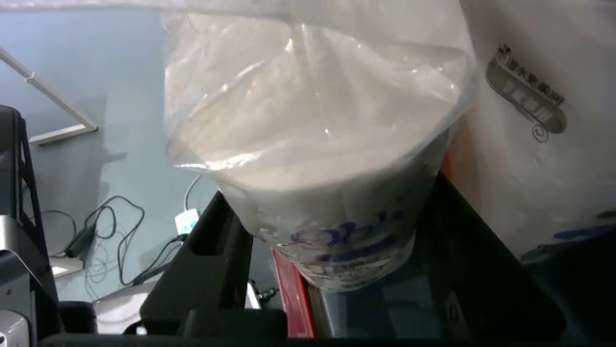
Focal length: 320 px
Q: How much distance separates the camera from the spot at pixel (x=473, y=142)?
[A] 12.3 cm [B] 20.3 cm
A: [A] 12.3 cm
Q: Is the separation between the spot at pixel (x=5, y=92) and the camera under 100 cm?
[A] No [B] Yes
A: [A] No
Q: Which has the larger depth value, the spot at pixel (x=155, y=30) or the spot at pixel (x=413, y=275)?
[A] the spot at pixel (x=413, y=275) [B] the spot at pixel (x=155, y=30)
A: [B] the spot at pixel (x=155, y=30)
Q: What is the distance between the spot at pixel (x=413, y=275) and the spot at pixel (x=614, y=158), measured point to point?
[A] 6.1 cm [B] 2.8 cm [C] 13.3 cm [D] 28.8 cm
A: [C] 13.3 cm
Q: Distance of the spot at pixel (x=565, y=218) from the lens?
[A] 7.5 cm [B] 10.9 cm
A: [B] 10.9 cm
Q: The spot at pixel (x=614, y=158): less than 3.6 cm from camera?
[A] Yes [B] No
A: [B] No
